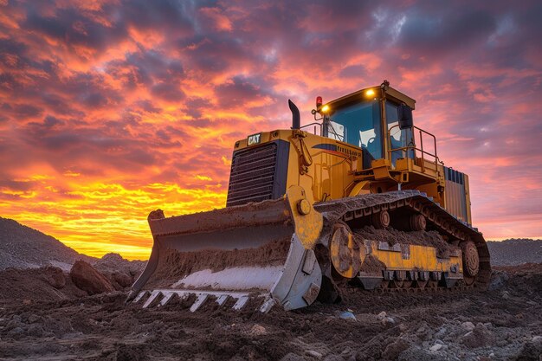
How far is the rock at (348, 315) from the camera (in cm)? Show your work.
Opposite edges: (338, 314), (356, 317)
True size ≈ 18.6 cm
Apparent size = √((356 - 338)² + (317 - 314)²) = 18 px
Focal length ≈ 480 px
Distance = focal length × true size / apparent size = 480 × 18.6 / 18 = 496.0 cm
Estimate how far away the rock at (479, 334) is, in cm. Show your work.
Opposite edges: (466, 346), (488, 328)
True size ≈ 22.5 cm
Apparent size = √((488 - 466)² + (346 - 328)²) = 28 px
Distance = focal length × true size / apparent size = 480 × 22.5 / 28 = 385.7 cm
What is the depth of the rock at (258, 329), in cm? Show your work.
Opposite edges: (249, 330), (266, 330)
True size ≈ 14.5 cm
Apparent size = 266 - 249 = 17 px
Distance = focal length × true size / apparent size = 480 × 14.5 / 17 = 409.4 cm
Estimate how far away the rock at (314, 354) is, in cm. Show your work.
Opposite edges: (304, 351), (322, 357)
True size ≈ 13.4 cm
Apparent size = √((322 - 304)² + (357 - 351)²) = 19 px
Distance = focal length × true size / apparent size = 480 × 13.4 / 19 = 338.5 cm
